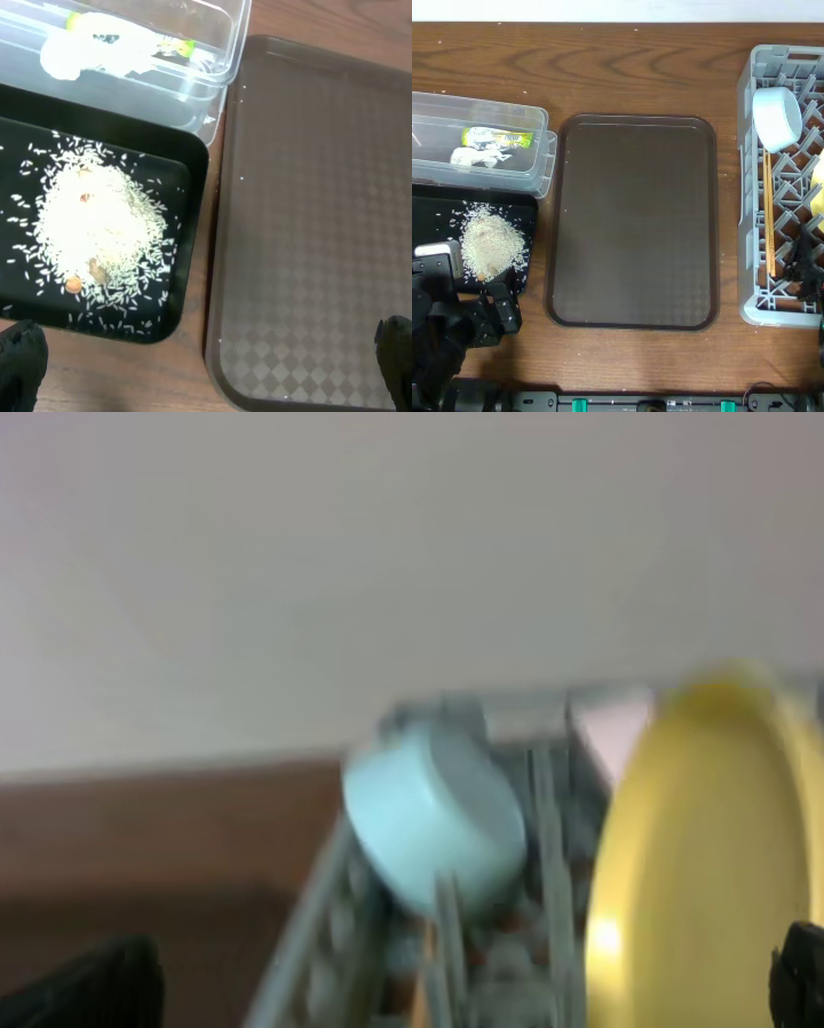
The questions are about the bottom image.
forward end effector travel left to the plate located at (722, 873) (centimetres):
12
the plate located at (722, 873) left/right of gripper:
right
